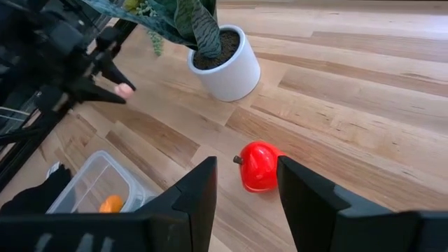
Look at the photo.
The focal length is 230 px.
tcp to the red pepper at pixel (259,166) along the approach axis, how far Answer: 12.0cm
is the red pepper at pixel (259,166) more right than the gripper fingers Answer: yes
